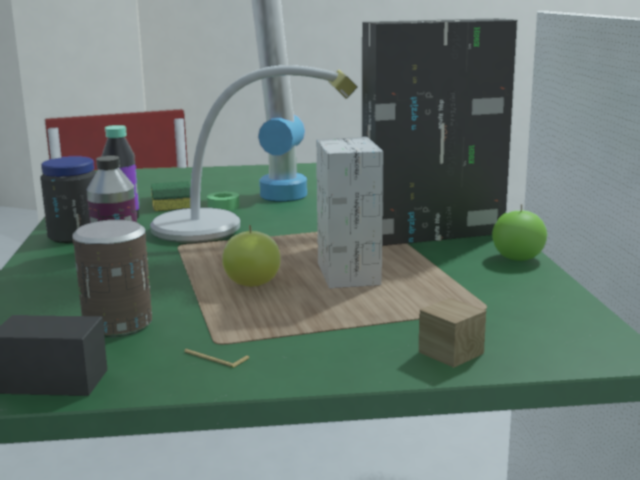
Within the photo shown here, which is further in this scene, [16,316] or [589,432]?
[589,432]

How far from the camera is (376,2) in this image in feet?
11.617

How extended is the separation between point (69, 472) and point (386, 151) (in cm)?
146.8

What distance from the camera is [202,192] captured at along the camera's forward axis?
4.750 ft

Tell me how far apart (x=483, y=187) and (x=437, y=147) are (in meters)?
0.096

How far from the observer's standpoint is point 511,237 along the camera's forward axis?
1035mm

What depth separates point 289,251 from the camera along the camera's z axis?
43.78 inches

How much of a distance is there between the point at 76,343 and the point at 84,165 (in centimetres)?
49.2

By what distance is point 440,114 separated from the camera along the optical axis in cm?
109.4

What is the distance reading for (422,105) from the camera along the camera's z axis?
1.083m

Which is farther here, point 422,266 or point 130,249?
point 422,266

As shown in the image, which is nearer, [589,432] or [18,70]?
[589,432]

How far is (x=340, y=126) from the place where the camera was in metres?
3.773

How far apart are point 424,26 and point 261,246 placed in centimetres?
36.7

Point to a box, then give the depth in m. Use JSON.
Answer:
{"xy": [440, 123], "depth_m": 1.098}

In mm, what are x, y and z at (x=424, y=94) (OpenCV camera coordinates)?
(140, -196, 1080)

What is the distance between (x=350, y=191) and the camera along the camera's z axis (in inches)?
37.01

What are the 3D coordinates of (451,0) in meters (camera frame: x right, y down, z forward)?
(0.559, -1.018, 3.414)
